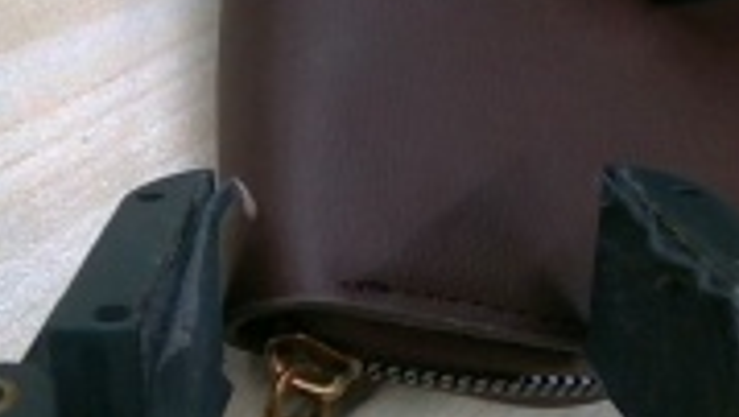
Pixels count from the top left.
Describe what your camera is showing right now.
Your two dark gripper fingers are on either side of a brown, leather-like zipped item with a gold-coloured zip pull, lying on a pale wood-grain surface.
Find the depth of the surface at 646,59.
12.9 centimeters.
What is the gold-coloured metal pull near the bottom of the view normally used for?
Opening and closing a zip.
